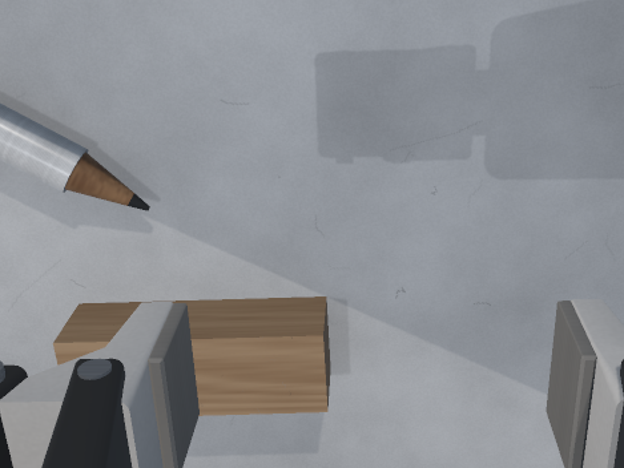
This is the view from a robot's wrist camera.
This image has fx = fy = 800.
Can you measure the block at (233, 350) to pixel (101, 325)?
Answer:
0.049 m
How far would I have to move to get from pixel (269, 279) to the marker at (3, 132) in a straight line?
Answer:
0.100 m
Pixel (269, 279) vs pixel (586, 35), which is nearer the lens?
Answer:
pixel (586, 35)
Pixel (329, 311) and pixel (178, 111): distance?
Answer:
0.090 m
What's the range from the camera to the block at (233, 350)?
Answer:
0.275 m
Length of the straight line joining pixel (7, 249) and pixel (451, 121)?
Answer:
0.163 m
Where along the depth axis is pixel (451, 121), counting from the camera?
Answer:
0.266 m
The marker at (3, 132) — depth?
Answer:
0.260 m
